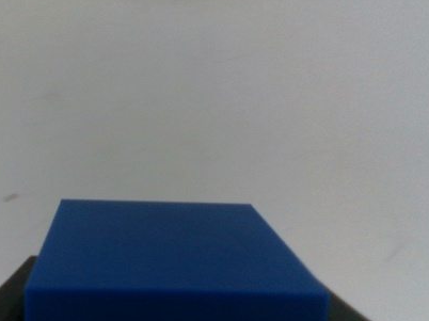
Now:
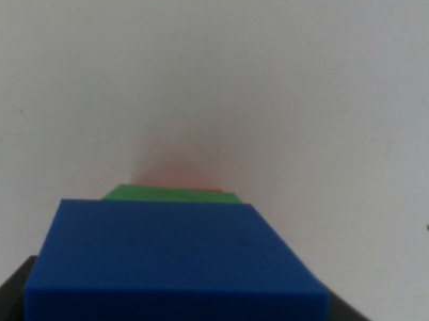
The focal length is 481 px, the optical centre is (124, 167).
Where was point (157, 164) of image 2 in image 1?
out of view
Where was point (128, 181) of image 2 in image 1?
out of view
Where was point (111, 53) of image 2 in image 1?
out of view
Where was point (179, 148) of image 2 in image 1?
out of view
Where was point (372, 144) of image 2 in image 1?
out of view
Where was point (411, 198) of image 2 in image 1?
out of view
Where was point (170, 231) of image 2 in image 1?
on the gripper
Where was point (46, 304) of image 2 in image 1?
on the gripper
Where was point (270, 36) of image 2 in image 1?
out of view
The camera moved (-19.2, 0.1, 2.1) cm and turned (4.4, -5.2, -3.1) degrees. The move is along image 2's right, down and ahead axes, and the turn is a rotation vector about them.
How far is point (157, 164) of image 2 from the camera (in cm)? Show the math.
In image 1: out of view, so can't triangulate
Depth by eye: about 25.4 cm
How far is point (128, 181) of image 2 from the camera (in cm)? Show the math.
In image 1: out of view, so can't triangulate
Depth by eye: about 25.6 cm
